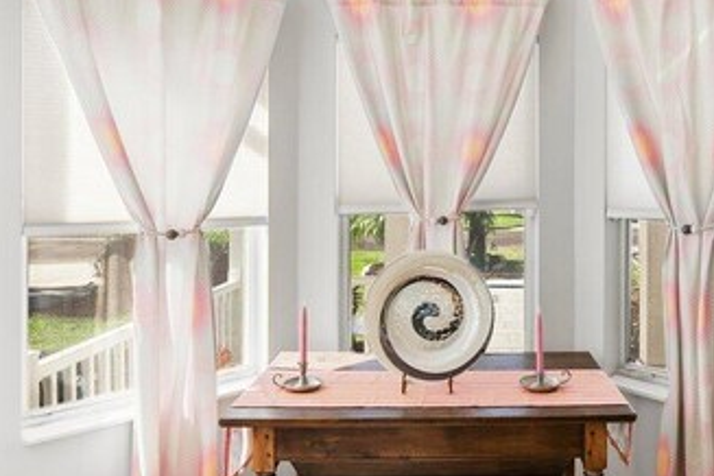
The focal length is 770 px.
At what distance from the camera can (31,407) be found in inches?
114

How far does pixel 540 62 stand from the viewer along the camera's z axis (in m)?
3.17

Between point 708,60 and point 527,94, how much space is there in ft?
2.74

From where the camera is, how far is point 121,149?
2.77 meters

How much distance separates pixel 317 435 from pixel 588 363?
1.04 m

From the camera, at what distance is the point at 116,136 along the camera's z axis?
2762 millimetres

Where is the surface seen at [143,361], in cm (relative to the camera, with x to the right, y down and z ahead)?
(-72, 42, 288)

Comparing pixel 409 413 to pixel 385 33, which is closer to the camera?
pixel 409 413

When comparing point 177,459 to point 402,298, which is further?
point 177,459

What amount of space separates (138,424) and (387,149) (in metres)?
1.34

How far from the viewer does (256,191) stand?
328 cm

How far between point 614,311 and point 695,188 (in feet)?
2.40

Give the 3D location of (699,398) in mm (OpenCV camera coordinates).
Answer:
(1220, 575, 2645)

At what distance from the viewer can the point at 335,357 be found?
2.99m

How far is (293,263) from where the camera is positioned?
11.1ft

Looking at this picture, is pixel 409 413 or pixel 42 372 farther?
pixel 42 372

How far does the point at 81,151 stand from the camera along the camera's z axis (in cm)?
289

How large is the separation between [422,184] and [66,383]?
4.83 ft

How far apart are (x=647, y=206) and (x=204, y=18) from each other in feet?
6.10

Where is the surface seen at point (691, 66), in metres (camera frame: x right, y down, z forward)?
(1.21, -0.62, 2.60)

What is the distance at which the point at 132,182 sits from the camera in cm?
280
